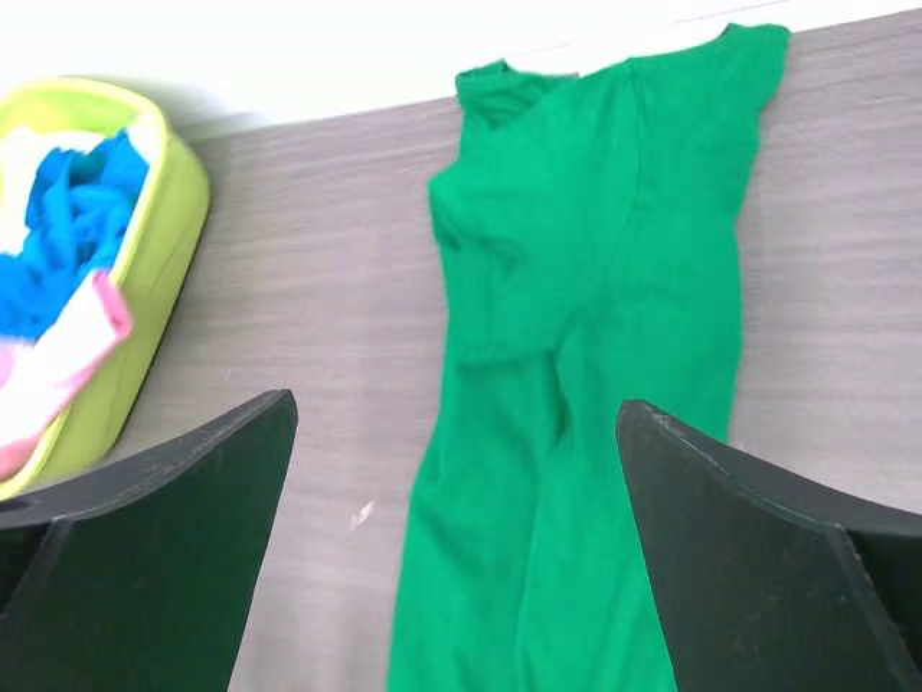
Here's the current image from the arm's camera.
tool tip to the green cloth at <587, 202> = 27.0 cm
